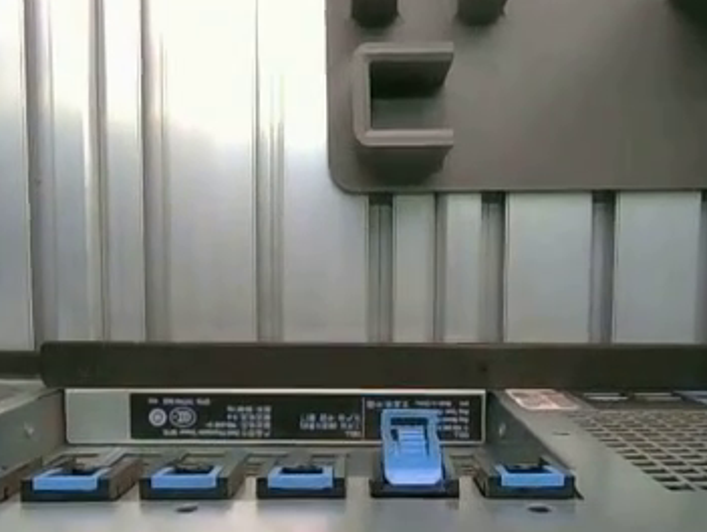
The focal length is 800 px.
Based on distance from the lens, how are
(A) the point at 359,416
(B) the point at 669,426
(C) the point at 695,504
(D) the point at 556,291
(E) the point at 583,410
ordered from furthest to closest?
(D) the point at 556,291
(A) the point at 359,416
(E) the point at 583,410
(B) the point at 669,426
(C) the point at 695,504

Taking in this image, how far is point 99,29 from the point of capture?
11.45 inches

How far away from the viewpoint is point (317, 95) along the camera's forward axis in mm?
289

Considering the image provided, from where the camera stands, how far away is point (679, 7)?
28.1 centimetres

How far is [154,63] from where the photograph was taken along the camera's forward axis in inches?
11.43

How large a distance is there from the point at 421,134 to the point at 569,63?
0.073m

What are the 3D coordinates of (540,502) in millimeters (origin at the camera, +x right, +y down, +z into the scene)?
(33, 42, 135)

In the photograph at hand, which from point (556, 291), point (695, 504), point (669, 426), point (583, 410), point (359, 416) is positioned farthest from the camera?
point (556, 291)

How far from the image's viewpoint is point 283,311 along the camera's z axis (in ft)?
0.944

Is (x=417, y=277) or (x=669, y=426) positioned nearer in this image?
(x=669, y=426)

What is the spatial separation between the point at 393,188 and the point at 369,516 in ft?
0.562

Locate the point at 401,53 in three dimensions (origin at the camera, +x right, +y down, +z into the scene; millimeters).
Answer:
(15, -63, 244)

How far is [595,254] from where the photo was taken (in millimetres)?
288

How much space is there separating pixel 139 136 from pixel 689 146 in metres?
0.195

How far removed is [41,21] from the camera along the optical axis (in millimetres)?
291

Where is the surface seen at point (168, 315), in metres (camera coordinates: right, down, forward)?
(-0.067, 0.018, 0.289)

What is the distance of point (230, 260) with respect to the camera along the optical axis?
28.9cm

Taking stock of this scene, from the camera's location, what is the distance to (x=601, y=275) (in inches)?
11.33

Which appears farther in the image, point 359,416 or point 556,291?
point 556,291

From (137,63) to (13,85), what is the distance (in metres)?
0.045

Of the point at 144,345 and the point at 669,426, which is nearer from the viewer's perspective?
the point at 669,426

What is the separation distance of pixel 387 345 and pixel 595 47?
0.127 meters

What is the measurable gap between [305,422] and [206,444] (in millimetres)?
34
